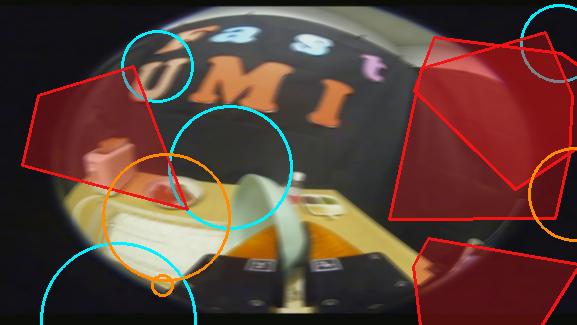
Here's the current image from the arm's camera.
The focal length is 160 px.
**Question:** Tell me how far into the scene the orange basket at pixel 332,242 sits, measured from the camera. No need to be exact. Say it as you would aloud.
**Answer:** Ninety-six millimetres.

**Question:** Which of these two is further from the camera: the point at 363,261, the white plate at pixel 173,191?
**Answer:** The white plate at pixel 173,191.

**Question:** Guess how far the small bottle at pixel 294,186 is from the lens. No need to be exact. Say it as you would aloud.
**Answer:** Four hundred ten millimetres.

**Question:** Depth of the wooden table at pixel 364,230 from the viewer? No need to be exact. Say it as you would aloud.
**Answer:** Four hundred sixty-three millimetres.

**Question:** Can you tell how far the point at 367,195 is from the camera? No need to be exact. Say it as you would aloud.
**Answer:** Eight hundred forty-two millimetres.

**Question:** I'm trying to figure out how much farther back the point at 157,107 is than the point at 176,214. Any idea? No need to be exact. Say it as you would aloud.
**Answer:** One hundred forty-four millimetres.

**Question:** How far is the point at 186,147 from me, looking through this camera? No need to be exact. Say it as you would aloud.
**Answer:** Five hundred sixty-two millimetres.

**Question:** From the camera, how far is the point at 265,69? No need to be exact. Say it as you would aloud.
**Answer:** Five hundred thirty-two millimetres.

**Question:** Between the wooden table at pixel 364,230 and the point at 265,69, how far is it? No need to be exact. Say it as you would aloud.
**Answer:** Seven hundred fifty-five millimetres.

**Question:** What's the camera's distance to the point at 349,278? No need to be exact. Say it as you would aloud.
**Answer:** Fifty-two millimetres.

